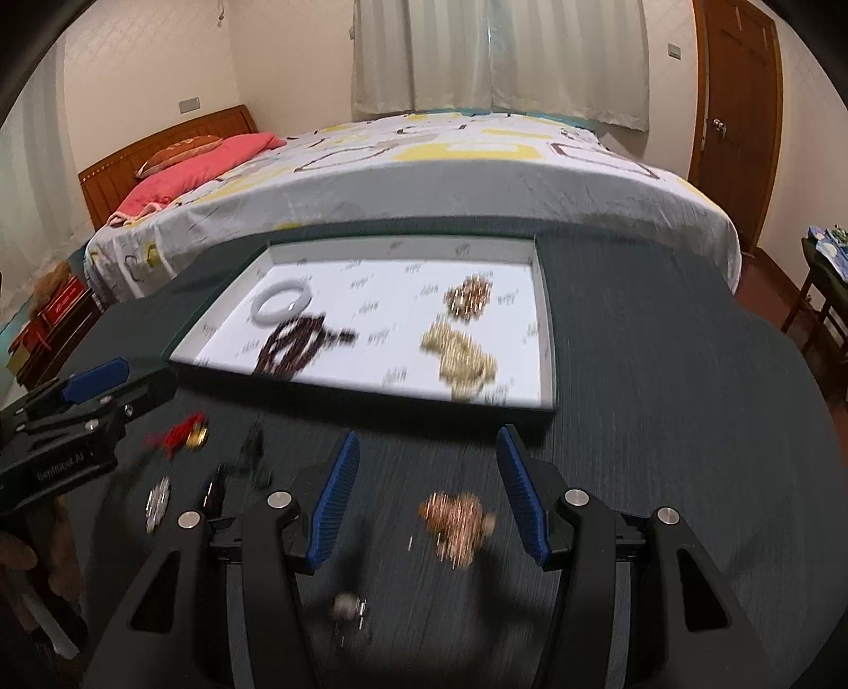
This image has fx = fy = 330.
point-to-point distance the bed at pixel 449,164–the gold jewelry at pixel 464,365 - 37 centimeters.
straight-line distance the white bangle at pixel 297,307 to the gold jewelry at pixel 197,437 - 16 centimeters.
